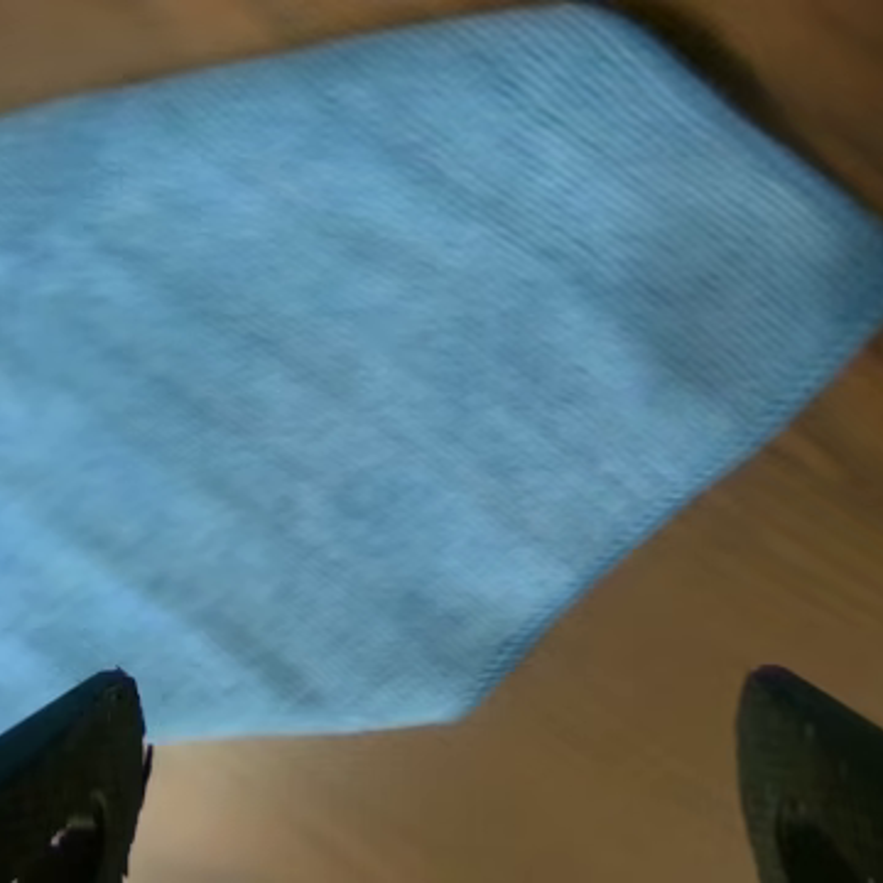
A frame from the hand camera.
What's the distance between the gripper's fingertips and the cloth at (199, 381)? Tell me briefly. 121mm away.
